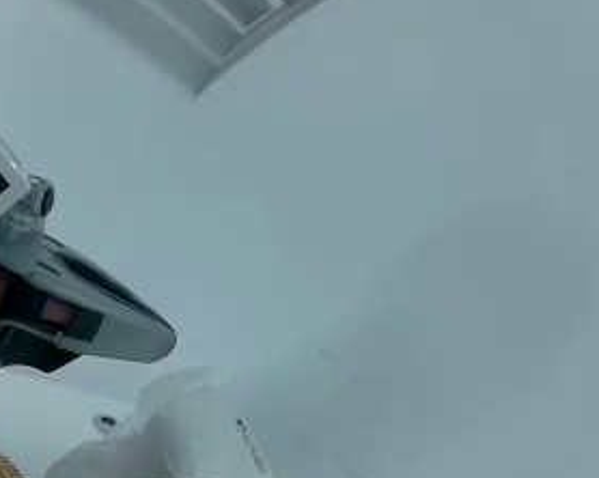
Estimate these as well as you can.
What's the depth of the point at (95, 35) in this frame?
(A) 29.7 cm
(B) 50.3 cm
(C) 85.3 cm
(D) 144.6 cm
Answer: C
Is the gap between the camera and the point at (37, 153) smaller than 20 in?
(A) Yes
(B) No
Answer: B
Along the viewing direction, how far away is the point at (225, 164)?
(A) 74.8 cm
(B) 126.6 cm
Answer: A
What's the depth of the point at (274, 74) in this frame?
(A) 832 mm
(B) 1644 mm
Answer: A
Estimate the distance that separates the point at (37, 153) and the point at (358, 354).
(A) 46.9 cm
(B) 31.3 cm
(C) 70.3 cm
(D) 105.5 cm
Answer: D
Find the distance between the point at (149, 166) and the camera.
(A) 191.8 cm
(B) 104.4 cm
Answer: B
